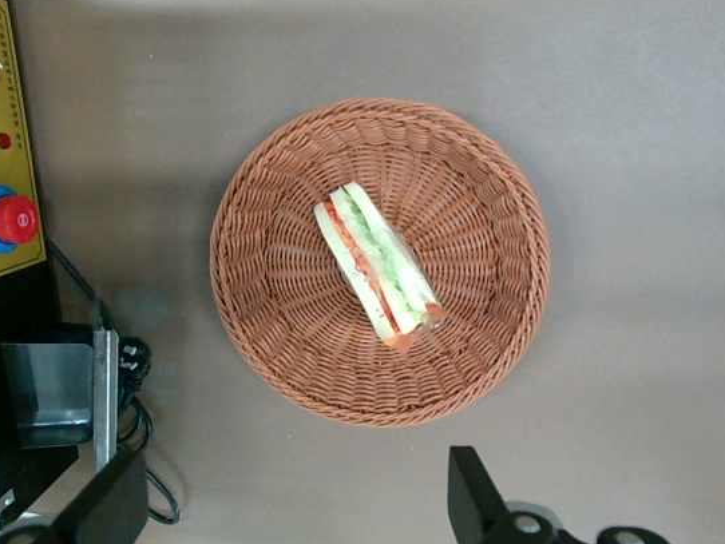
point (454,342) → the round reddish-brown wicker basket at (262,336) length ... 183 millimeters
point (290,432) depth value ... 561 millimeters
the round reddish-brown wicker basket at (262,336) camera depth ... 494 millimeters
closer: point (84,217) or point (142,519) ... Point (142,519)
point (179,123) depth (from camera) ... 484 millimeters
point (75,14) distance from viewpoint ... 467 millimeters
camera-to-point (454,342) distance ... 501 millimeters
